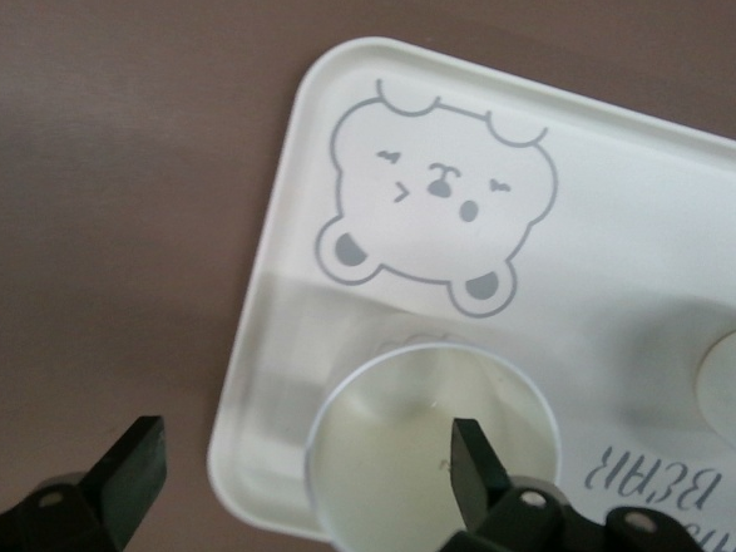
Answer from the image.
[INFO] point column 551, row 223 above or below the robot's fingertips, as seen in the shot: above
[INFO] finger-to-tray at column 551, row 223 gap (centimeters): 14.4
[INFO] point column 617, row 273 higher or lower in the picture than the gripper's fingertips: higher
